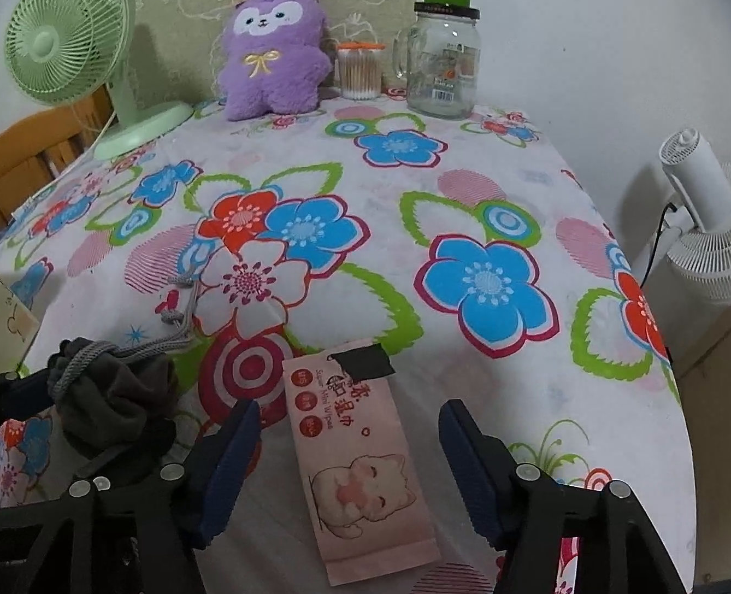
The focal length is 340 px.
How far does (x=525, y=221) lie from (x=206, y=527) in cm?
23.9

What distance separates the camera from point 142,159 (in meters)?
0.311

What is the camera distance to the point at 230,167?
26.6 cm

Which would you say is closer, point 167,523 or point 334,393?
point 167,523

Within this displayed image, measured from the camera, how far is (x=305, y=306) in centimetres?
16.3

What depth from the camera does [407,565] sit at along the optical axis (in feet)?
0.282

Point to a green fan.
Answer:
(71,38)

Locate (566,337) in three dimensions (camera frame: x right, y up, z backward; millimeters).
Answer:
(104, -19, -151)

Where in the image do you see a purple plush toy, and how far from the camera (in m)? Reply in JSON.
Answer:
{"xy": [273, 49], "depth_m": 0.303}

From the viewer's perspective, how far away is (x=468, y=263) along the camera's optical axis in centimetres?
18.3

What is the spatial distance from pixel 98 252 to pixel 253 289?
6.07 inches

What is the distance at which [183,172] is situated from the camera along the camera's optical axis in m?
0.270

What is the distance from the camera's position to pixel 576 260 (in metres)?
0.189

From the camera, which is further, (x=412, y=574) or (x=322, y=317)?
(x=322, y=317)

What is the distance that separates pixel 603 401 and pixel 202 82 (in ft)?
2.098

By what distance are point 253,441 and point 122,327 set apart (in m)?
0.120

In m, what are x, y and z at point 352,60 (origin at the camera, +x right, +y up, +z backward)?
(-0.013, 0.295, -0.345)

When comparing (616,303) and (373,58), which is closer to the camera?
(616,303)

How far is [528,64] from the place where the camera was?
37.1 centimetres

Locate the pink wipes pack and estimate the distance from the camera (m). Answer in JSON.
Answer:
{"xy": [358, 459], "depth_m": 0.107}
